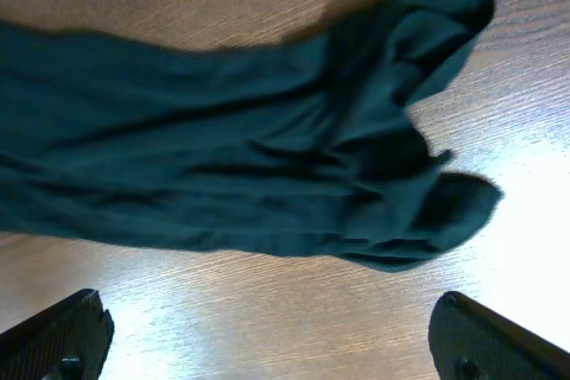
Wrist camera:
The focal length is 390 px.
Prompt: Tell me the gap between the fingertips and the cloth @ <88, 135>.
A: 24.1 centimeters B: 101.2 centimeters C: 38.9 centimeters D: 62.7 centimeters
Response: A

